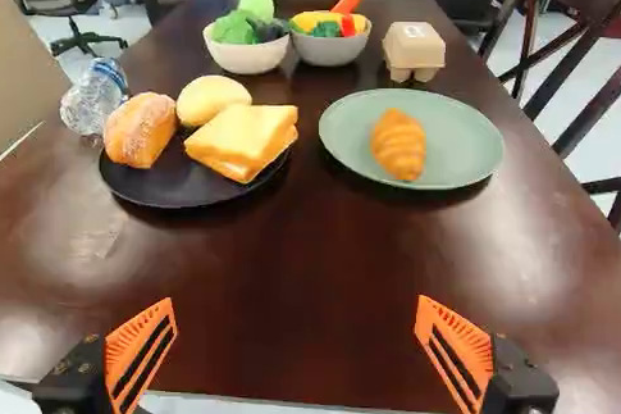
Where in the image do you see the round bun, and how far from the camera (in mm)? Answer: (211, 98), 433mm
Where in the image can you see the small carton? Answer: (414, 51)
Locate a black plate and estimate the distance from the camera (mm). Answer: (170, 194), 370mm
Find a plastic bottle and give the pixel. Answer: (96, 98)
